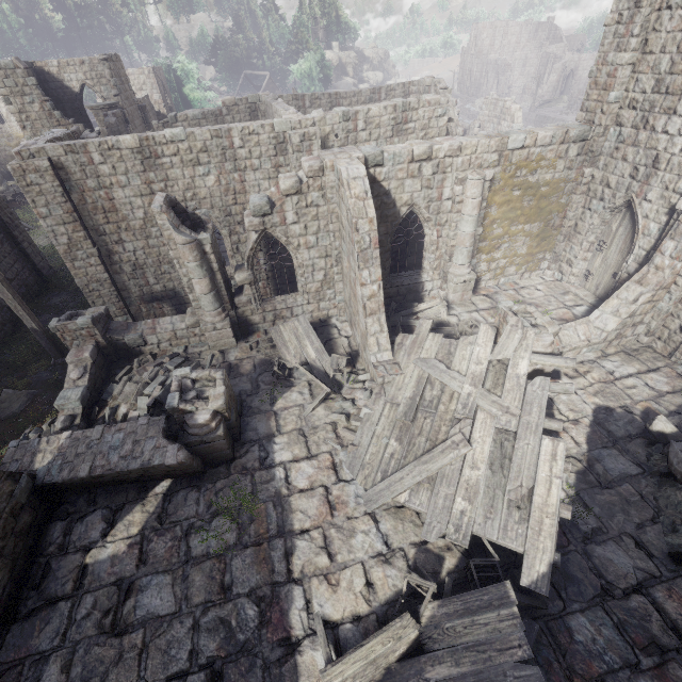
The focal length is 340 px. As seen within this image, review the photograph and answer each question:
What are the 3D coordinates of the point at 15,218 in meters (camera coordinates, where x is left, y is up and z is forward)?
(17.92, 6.71, 18.77)

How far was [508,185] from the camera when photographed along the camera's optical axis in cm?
1270

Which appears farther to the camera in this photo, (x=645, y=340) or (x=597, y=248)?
(x=597, y=248)

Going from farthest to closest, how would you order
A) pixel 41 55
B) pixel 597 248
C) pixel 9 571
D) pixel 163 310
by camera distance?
pixel 41 55 > pixel 163 310 > pixel 597 248 > pixel 9 571

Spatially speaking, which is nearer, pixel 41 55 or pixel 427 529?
pixel 427 529

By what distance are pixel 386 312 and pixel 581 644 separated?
35.8ft

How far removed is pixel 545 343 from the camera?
10.0 m

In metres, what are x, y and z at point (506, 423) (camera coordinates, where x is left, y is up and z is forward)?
(-4.07, -2.03, 8.38)

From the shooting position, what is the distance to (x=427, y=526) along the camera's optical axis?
7707 millimetres

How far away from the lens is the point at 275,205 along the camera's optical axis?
1136cm

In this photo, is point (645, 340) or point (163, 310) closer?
point (645, 340)

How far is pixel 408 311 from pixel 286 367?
5463 mm

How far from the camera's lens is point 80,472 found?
8500 millimetres

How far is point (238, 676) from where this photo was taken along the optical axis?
625 centimetres

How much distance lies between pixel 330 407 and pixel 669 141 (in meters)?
13.2

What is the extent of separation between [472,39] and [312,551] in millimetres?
105022

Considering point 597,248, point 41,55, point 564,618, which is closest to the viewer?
point 564,618

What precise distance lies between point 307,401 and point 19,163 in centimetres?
1272

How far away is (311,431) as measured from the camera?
10.2 m

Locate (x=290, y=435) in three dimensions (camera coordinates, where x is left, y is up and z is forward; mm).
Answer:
(1508, -2809, 10156)

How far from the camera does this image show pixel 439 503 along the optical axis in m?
7.87

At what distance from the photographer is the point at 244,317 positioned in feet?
44.4

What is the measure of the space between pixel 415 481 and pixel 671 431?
703 cm
